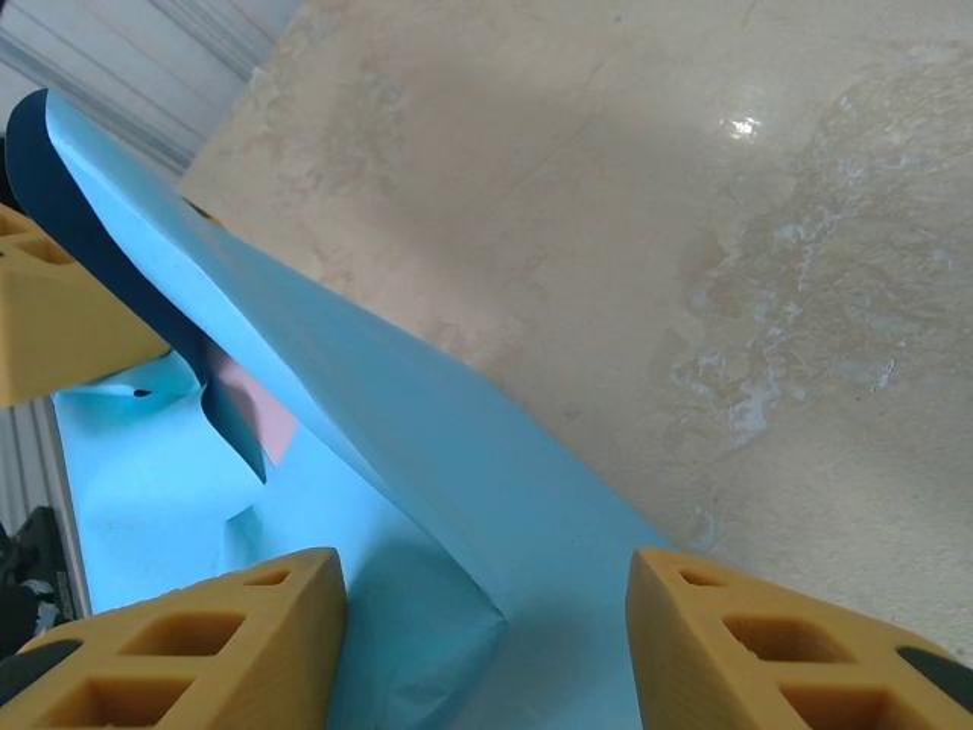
What's the depth to the paper seen at (427, 520) (millimetres)? No need to be exact.
=> 75
Shift the hand to face the paper seen at (427, 520): how much over and up or down (millimetres)? No need to be exact. Use signs: + is left and up.
=> [+7, +21]
